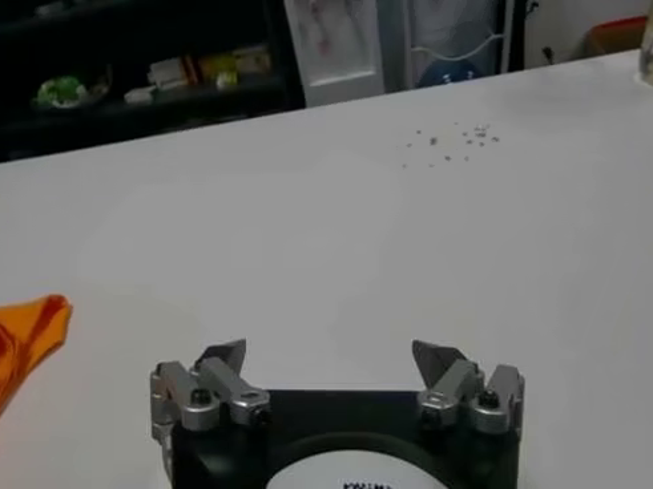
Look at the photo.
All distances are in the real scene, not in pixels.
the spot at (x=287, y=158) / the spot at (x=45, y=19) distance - 165 cm
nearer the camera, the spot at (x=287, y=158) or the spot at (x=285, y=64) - the spot at (x=287, y=158)
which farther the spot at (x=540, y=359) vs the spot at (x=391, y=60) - the spot at (x=391, y=60)
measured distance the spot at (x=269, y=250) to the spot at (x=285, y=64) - 151 cm
